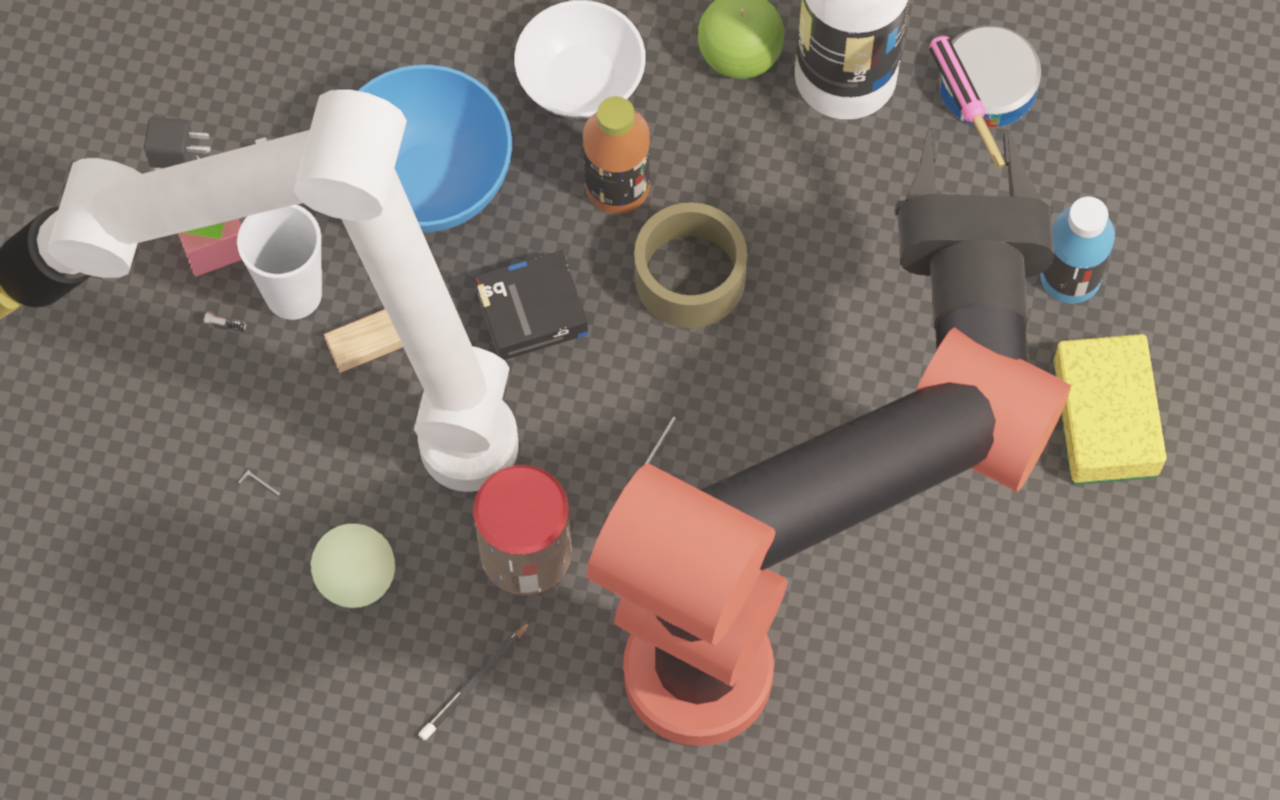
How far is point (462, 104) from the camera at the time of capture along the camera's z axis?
8.798ft

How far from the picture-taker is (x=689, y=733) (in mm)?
2471

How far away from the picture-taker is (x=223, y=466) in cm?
259.2

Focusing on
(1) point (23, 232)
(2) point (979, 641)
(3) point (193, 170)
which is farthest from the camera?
(2) point (979, 641)

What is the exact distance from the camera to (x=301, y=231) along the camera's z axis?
2590 mm

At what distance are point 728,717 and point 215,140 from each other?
680mm

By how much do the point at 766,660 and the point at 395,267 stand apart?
48.3cm

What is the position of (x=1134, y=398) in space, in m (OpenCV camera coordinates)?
(0.402, -0.001, 2.566)

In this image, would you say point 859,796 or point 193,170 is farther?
point 859,796

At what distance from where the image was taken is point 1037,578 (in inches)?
100.46

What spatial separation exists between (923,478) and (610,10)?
2.037ft

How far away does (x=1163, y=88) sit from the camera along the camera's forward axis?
271.6cm

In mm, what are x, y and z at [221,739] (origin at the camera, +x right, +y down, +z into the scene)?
(-332, 270, 2505)

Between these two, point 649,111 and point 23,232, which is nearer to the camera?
point 23,232

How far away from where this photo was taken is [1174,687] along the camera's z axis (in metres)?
2.517

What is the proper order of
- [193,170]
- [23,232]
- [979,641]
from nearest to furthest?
[193,170]
[23,232]
[979,641]

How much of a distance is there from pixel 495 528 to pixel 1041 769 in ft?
1.549

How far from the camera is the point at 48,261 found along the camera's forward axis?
92.61 inches

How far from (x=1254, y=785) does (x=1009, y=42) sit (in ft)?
2.183

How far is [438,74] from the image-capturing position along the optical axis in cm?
266.5

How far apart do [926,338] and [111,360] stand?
2.229 feet

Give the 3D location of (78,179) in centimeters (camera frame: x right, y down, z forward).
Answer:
(-40.8, -16.0, 229.3)
